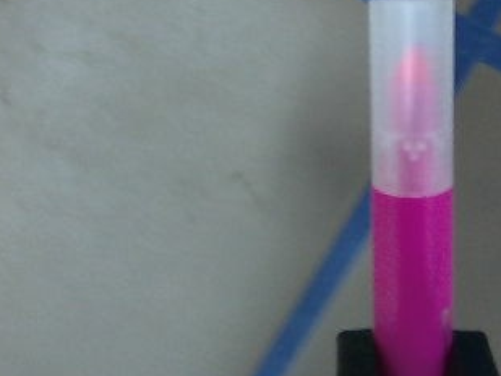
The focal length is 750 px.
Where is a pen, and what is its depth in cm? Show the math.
Location: (411, 28)
Endpoints: (373, 245), (451, 245)
Span in pixels = 451 - 373 = 78 px
True span ≈ 1.5 cm
Depth = focal length * true span / span in pixels = 750 * 1.5 / 78 = 14.4 cm
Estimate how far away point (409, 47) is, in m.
0.134
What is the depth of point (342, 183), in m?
0.247
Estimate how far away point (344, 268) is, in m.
0.254
